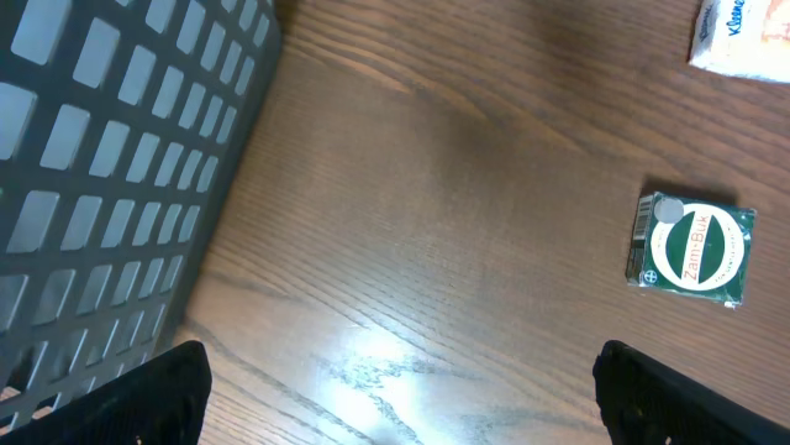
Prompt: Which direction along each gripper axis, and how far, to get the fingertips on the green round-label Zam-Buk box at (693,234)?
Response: Right: 19.2 cm, down: 4.7 cm and forward: 15.8 cm.

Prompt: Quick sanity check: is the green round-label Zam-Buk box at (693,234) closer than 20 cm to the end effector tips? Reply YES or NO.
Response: NO.

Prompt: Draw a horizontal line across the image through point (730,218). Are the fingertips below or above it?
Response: Below.

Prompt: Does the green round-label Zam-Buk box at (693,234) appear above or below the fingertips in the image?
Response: Above.

